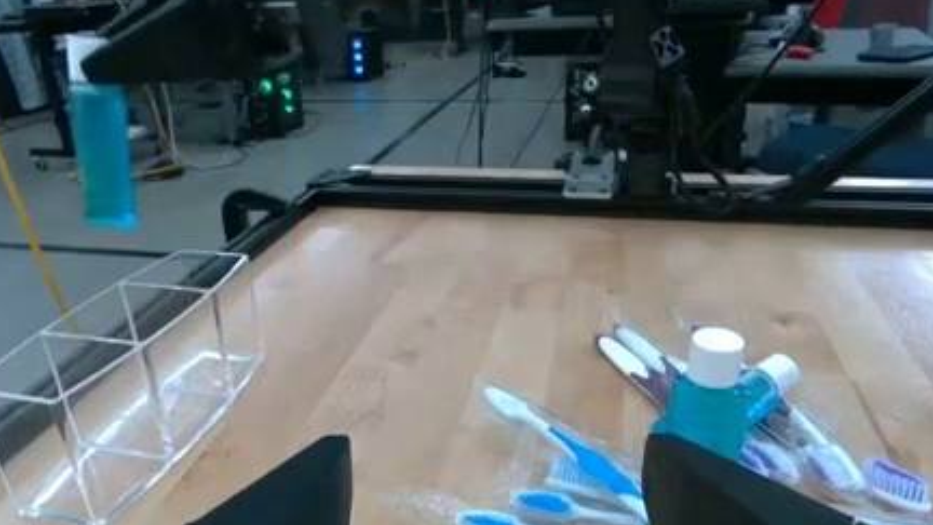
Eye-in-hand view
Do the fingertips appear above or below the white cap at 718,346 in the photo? Below.
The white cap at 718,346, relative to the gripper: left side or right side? Right.
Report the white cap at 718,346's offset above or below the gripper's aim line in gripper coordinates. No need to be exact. Down 6 cm.
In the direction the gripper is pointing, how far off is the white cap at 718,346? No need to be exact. Roughly 20 cm.
